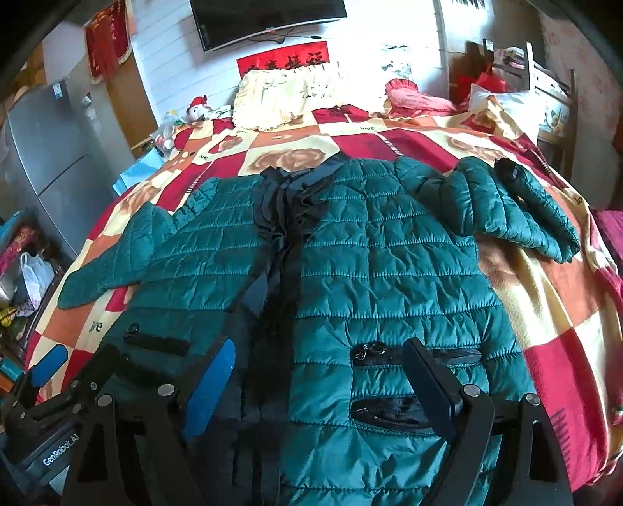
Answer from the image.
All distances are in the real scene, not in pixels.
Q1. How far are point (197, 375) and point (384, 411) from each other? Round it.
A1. 13 cm

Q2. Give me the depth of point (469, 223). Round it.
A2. 23 cm

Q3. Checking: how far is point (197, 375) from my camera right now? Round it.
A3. 8 cm

